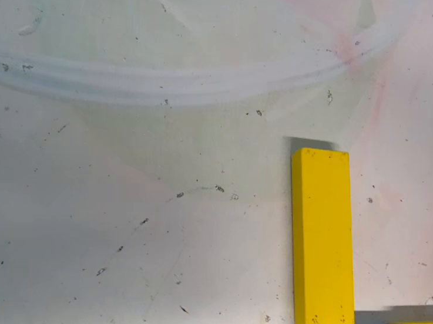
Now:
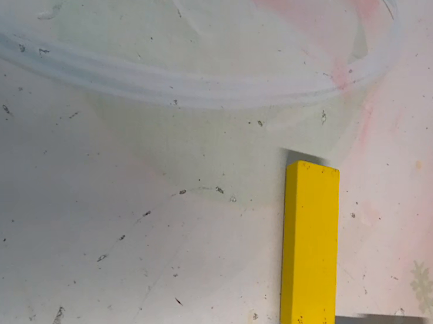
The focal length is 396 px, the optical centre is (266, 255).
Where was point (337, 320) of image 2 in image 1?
[358, 316]
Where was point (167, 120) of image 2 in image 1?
[158, 121]
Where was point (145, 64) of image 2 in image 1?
[131, 66]
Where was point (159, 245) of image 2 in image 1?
[159, 252]
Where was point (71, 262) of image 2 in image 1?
[70, 278]
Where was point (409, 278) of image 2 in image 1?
out of view
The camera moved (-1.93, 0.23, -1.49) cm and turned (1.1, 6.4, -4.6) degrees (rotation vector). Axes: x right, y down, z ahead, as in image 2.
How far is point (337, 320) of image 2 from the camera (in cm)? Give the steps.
Match in image 1: (358, 316)
Lens distortion: small, but non-square pixels can throw off triangulation
Depth by eye ≈ 24.8 cm
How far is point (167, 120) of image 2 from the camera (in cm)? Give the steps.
Match in image 1: (158, 121)
Lens distortion: small, but non-square pixels can throw off triangulation
Depth by eye ≈ 21.0 cm
